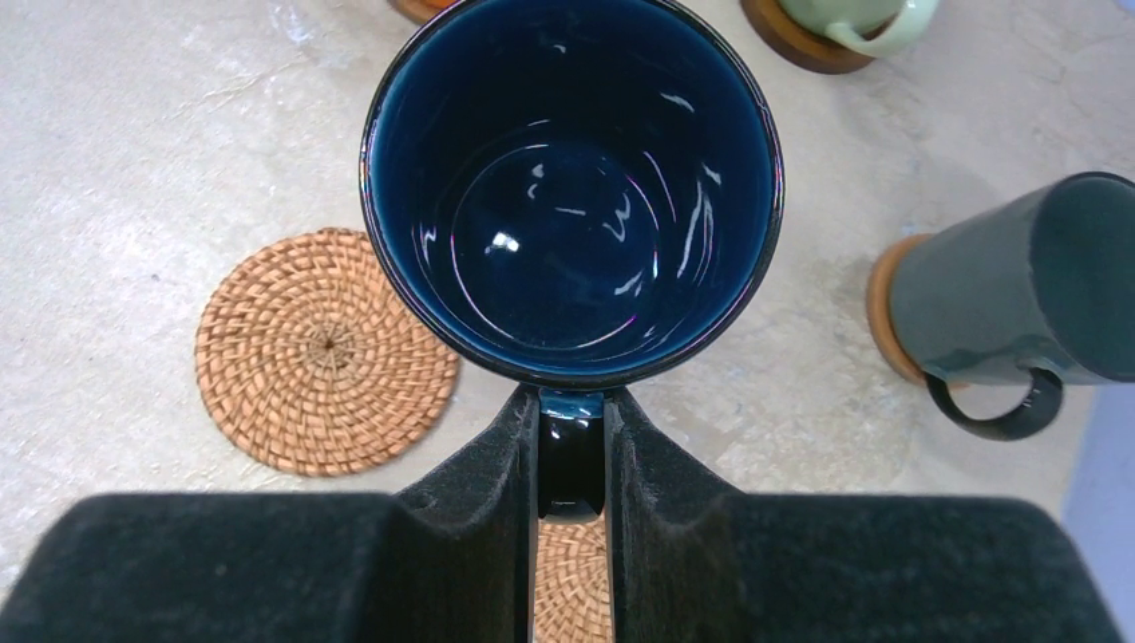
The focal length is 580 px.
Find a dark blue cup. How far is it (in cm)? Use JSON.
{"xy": [573, 188], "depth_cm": 17.2}
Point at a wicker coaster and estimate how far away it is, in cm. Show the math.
Pixel: (324, 369)
Edge pixels: (241, 263), (388, 459)
Apparent span = sqrt((388 - 241)**2 + (459 - 263)**2) = 245 px
Actual span ~ 10.5 cm
Distance from the camera = focal length * actual span / apparent span = 580 * 10.5 / 245 = 24.9 cm
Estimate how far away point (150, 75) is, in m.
0.25
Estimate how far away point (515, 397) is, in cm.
12.6
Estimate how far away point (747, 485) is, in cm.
29.1
